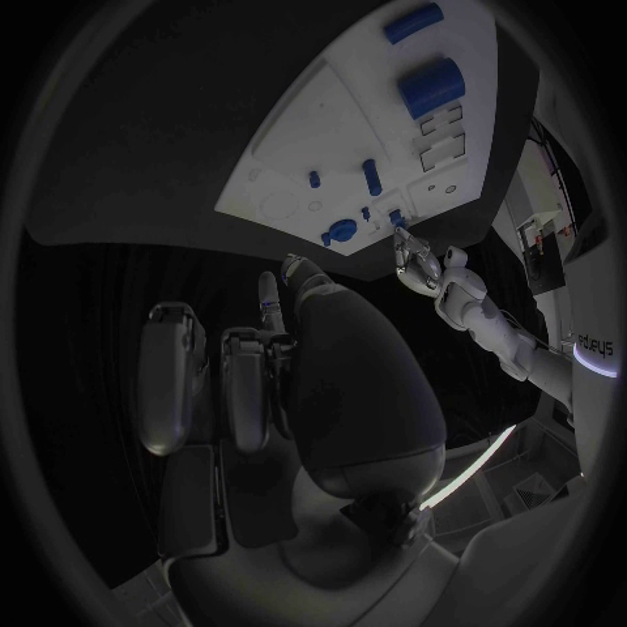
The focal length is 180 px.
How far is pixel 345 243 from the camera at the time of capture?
0.437m

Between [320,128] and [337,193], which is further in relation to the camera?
[337,193]

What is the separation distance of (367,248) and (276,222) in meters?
0.307

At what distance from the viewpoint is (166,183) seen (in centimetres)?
15.9

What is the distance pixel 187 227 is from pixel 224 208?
3.35 inches

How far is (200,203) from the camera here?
0.214 metres

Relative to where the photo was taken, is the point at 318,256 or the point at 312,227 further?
the point at 318,256

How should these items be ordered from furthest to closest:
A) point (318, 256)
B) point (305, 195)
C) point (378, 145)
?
point (318, 256)
point (305, 195)
point (378, 145)

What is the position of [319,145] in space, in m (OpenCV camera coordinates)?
(0.011, -0.146, 0.158)

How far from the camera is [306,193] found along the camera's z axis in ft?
0.813

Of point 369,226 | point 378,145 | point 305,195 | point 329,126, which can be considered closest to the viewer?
point 329,126

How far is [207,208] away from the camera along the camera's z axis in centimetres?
22.9

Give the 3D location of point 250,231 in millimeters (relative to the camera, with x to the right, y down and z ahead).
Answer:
(-117, -127, 319)

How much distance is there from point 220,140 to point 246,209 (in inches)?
4.37

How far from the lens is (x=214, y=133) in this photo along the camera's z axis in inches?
5.22

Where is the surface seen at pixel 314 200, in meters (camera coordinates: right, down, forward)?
(0.008, -0.147, 0.265)

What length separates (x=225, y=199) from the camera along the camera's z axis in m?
0.218

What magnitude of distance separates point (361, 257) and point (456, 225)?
319 millimetres

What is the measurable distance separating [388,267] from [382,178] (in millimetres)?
523

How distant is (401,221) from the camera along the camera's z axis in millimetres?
316

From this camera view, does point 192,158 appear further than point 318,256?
No

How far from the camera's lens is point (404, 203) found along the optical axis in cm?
28.3

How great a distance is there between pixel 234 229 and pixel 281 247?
0.132 metres
